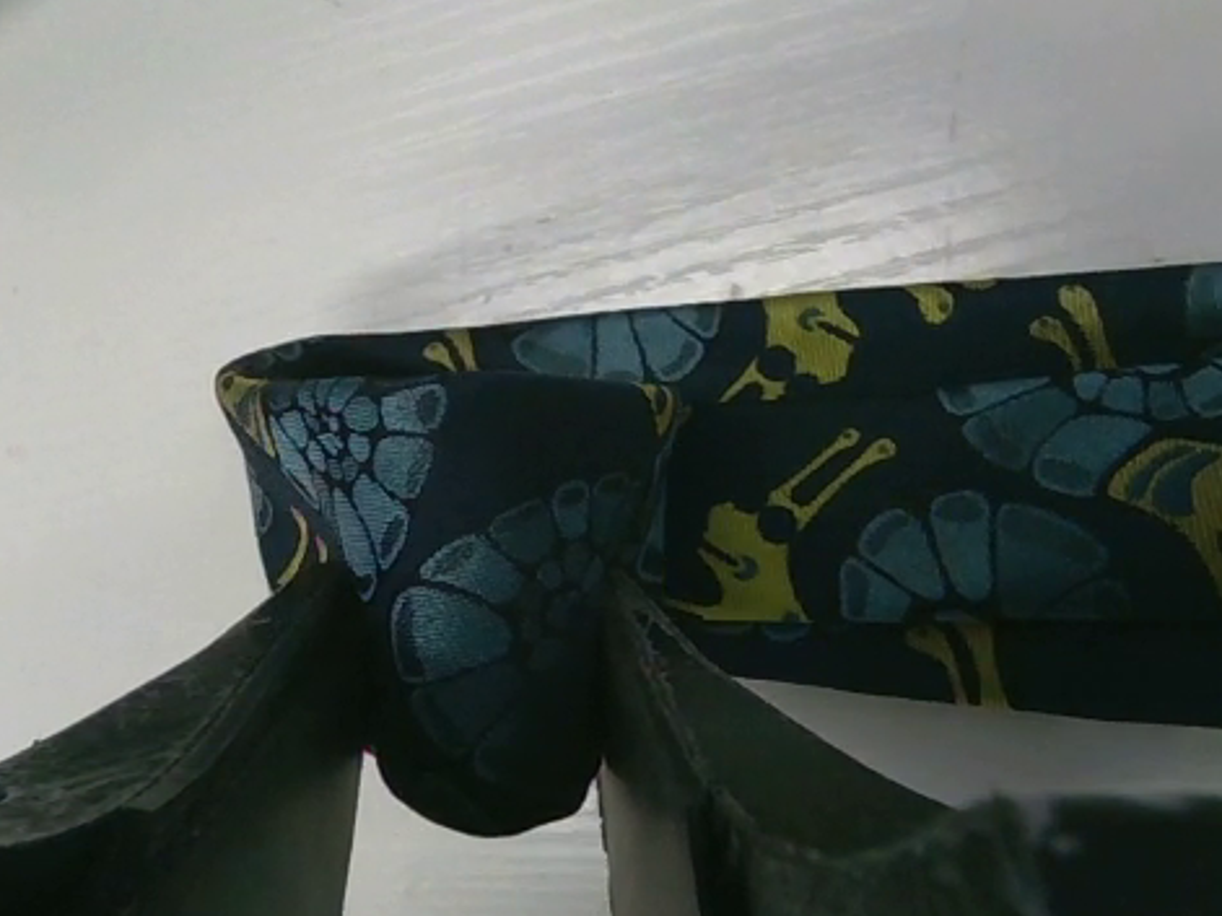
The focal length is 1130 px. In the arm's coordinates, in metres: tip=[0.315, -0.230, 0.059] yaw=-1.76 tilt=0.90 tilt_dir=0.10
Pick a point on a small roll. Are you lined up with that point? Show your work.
Small roll: pixel (483, 611)
Where the gripper would land if it went straight down: (475, 591)
Error right in the image ≈ 0.012 m
Error up in the image ≈ 0.002 m
Image right, in the arm's axes = (cos(yaw), sin(yaw)) = (cos(-1.76), sin(-1.76)) = (-0.188, -0.982)
Image up, in the arm's axes = (-sin(yaw), cos(yaw)) = (0.982, -0.188)
Move = error right × image right + error up × image up = 0.012 × (-0.188, -0.982) + 0.002 × (0.982, -0.188) = (0.000, -0.012) m
Target = tip + move = (0.315, -0.230) + (0.000, -0.012) = (0.315, -0.242) m
Distance to move = √(0.000² + (-0.012)²) = 0.012 m
Lined up (within 0.02 m)? 0.012 < 0.02, so yes
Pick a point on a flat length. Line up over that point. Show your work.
Flat length: pixel (1059, 509)
Where the gripper would land if it went straight down: (475, 591)
Error right in the image ≈ 0.073 m
Error up in the image ≈ 0.011 m
Image right, in the arm's axes = (cos(yaw), sin(yaw)) = (cos(-1.76), sin(-1.76)) = (-0.188, -0.982)
Image up, in the arm's axes = (-sin(yaw), cos(yaw)) = (0.982, -0.188)
Move = error right × image right + error up × image up = 0.073 × (-0.188, -0.982) + 0.011 × (0.982, -0.188) = (-0.003, -0.074) m
Target = tip + move = (0.315, -0.230) + (-0.003, -0.074) = (0.312, -0.304) m
Distance to move = √((-0.003)² + (-0.074)²) = 0.074 m
Lined up already (within 0.02 m)? 0.074 ≥ 0.02, so no
